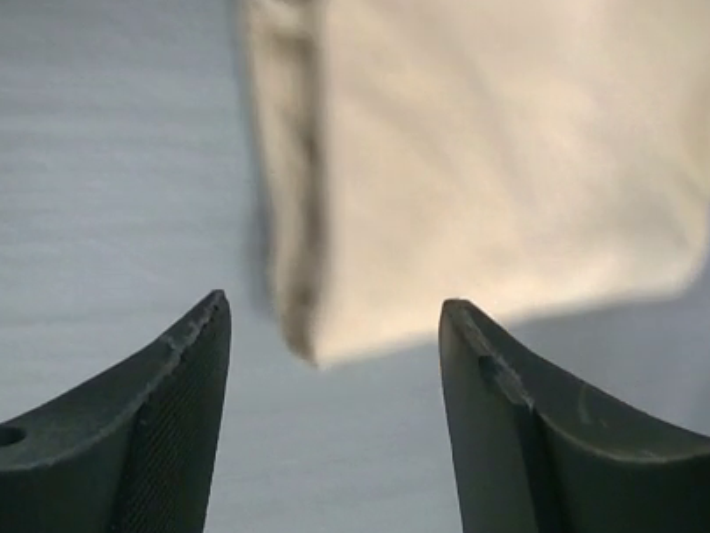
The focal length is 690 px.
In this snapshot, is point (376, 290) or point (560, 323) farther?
point (560, 323)

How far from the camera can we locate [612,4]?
0.30 m

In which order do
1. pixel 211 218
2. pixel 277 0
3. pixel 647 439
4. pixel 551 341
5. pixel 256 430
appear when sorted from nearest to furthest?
pixel 647 439 → pixel 277 0 → pixel 211 218 → pixel 256 430 → pixel 551 341

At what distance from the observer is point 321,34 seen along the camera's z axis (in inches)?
9.97

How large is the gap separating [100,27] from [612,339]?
1.139 feet

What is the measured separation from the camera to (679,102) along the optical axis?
0.35 meters

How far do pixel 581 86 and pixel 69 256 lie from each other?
235mm

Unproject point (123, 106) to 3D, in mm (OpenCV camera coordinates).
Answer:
(-85, -59, 250)

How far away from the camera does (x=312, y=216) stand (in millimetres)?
291

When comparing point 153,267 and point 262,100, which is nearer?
point 262,100

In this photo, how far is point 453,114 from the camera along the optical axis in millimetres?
285

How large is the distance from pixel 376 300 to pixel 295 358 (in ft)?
0.20

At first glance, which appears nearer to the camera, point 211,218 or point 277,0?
point 277,0

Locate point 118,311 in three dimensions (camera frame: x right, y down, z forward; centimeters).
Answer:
(-9.9, 1.9, 29.1)

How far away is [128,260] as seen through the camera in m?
0.28

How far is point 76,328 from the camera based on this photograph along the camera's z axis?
28.7 centimetres

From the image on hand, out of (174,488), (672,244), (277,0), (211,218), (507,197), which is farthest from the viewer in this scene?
(672,244)

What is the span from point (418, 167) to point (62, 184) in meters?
0.14

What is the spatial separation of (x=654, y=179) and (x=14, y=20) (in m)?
0.31

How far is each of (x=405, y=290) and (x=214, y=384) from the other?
0.620 feet

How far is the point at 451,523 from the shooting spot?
467mm

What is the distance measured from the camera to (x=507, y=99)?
0.966ft

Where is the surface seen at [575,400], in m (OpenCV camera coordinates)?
(0.028, 0.017, 0.089)
